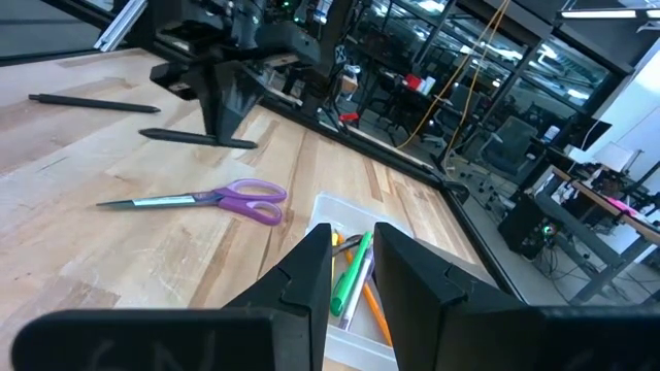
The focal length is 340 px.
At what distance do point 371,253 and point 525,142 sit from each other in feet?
12.761

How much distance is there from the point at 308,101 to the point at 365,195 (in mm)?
265

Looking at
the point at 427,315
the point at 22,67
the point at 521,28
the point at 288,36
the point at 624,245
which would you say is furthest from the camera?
the point at 521,28

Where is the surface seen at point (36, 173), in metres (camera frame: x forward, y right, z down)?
(0.285, -0.251, -0.008)

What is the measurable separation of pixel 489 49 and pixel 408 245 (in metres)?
4.318

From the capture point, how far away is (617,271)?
234.7 centimetres

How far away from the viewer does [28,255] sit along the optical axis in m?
0.220

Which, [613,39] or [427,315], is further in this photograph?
[613,39]

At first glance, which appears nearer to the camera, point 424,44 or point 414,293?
point 414,293

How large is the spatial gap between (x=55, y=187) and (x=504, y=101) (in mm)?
4409

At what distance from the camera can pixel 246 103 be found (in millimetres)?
343

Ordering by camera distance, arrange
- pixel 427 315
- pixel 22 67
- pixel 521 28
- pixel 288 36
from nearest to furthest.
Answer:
pixel 427 315 → pixel 288 36 → pixel 22 67 → pixel 521 28

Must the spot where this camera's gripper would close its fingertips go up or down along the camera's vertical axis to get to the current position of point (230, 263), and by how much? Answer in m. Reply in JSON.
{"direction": "down", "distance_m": 0.053}

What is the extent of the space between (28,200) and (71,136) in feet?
0.377

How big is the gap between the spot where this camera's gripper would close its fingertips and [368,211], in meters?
0.343

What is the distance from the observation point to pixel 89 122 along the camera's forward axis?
0.385 metres

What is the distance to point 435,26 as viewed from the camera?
3645 millimetres

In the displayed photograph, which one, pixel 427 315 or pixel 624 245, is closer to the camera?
pixel 427 315

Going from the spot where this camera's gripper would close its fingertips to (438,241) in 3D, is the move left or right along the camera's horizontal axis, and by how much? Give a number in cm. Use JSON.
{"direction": "right", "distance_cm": 17.4}

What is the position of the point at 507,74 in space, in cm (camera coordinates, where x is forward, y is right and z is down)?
(377.5, 203.6, -123.6)

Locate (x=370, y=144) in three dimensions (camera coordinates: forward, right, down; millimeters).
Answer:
(814, 102, -94)

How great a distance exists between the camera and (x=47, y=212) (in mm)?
257

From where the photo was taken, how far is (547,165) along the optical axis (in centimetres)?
342.1

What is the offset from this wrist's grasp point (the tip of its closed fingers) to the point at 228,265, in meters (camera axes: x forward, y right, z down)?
(0.188, -0.099, 0.054)

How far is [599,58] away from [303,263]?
17.195 ft

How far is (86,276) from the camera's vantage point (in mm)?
222

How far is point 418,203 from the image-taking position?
669mm
